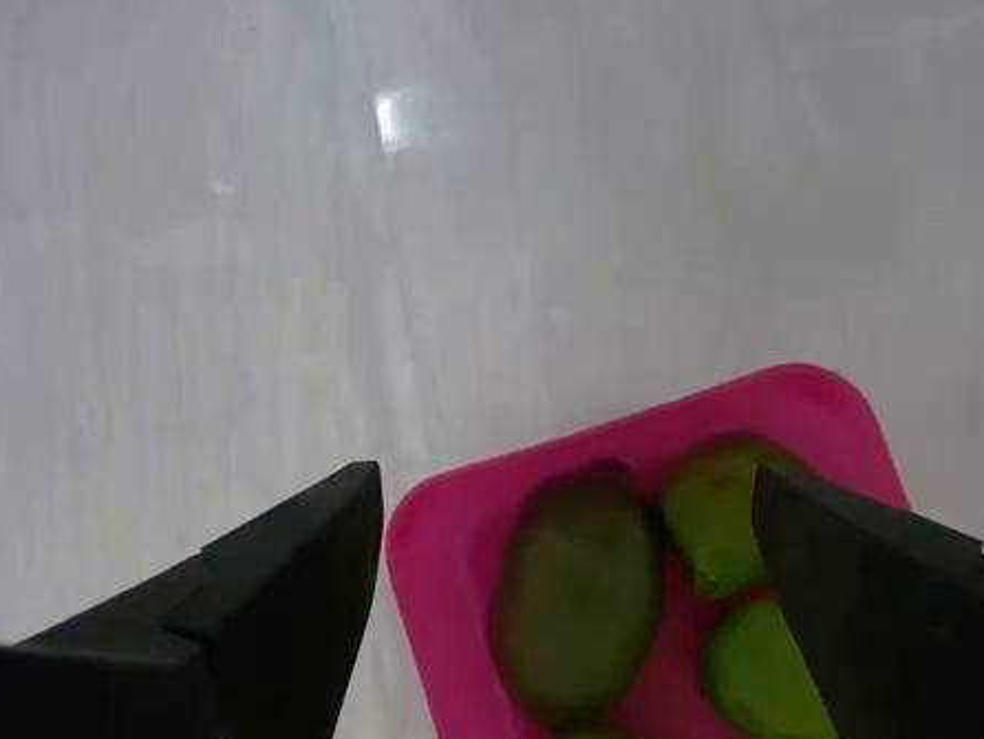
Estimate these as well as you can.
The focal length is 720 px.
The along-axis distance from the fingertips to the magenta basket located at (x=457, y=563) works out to 0.065 m.
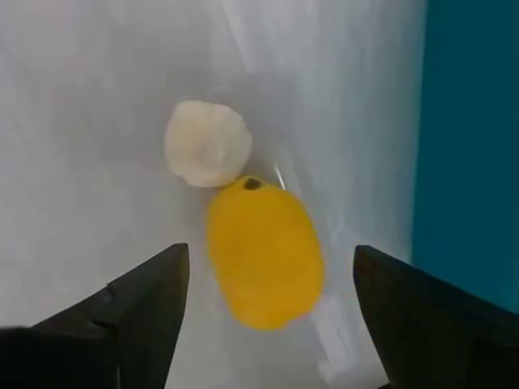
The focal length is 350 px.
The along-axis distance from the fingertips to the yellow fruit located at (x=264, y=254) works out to 0.010 m.
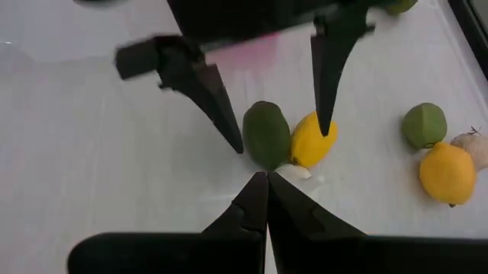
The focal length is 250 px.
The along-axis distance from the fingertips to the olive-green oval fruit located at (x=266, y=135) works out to 0.141 m.
